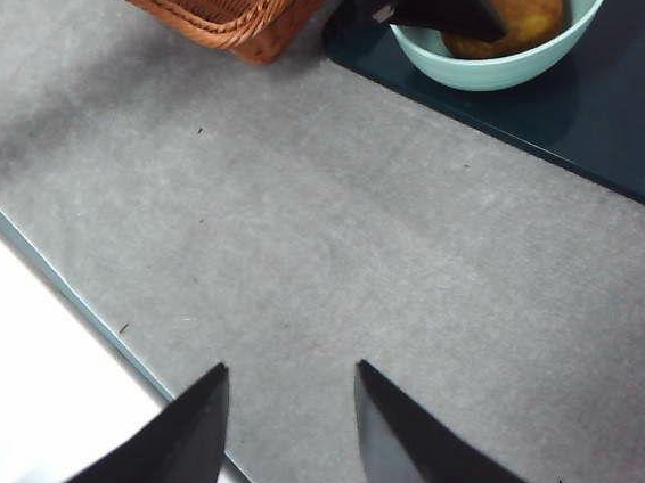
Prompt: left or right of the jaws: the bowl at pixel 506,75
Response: I'd say right.

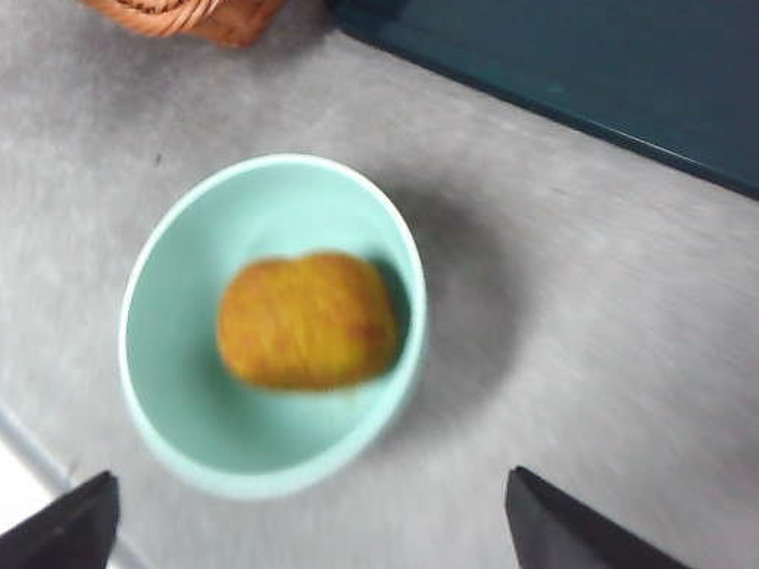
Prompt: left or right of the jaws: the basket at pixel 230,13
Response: I'd say left.

